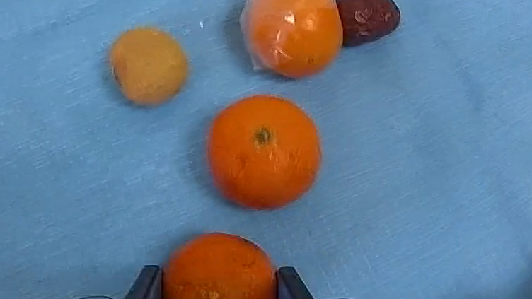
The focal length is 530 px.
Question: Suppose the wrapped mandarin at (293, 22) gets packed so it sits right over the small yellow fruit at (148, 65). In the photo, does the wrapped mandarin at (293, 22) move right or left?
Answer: left

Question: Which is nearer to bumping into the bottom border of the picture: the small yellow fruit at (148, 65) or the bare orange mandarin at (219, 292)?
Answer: the bare orange mandarin

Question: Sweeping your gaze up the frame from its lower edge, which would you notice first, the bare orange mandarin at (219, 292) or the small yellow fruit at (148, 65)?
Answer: the bare orange mandarin

